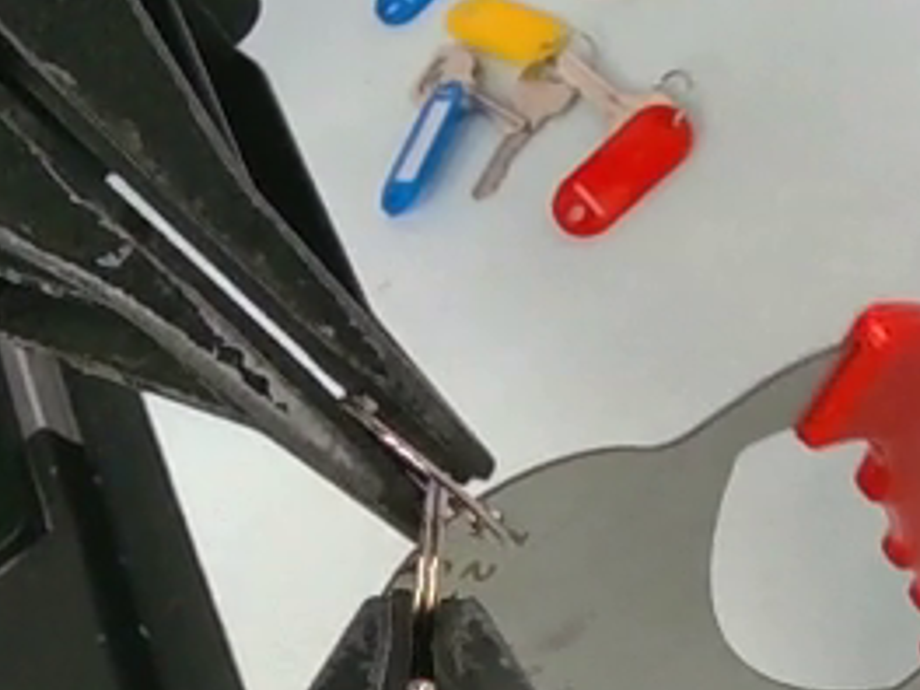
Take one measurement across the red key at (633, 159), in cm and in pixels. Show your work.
True size ≈ 4.9 cm
Edges: (564, 229), (683, 110)
Apparent size = sqrt((683 - 564)^2 + (229 - 110)^2) = 168 px
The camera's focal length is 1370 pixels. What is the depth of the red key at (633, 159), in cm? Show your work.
Distance from the camera = focal length * true size / apparent size = 1370 * 4.9 / 168 = 40.0 cm
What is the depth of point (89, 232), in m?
0.140
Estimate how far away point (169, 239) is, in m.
0.144
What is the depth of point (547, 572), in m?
0.165
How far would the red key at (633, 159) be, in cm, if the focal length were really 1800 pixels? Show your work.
Distance from the camera = focal length * true size / apparent size = 1800 * 4.9 / 168 = 52.5 cm
